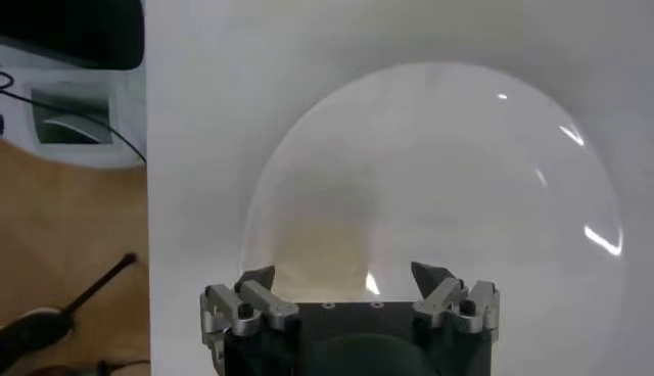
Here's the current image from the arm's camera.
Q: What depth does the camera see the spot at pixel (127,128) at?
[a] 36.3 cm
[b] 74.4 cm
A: b
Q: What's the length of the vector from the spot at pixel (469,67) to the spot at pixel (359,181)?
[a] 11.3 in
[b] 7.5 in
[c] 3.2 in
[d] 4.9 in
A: d
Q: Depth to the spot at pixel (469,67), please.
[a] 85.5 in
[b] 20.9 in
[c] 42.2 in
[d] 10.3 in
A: d
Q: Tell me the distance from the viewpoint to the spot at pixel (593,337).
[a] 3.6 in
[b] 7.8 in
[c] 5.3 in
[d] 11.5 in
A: d
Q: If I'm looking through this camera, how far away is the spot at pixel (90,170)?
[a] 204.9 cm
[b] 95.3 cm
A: b
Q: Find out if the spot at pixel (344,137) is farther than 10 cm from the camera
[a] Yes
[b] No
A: a
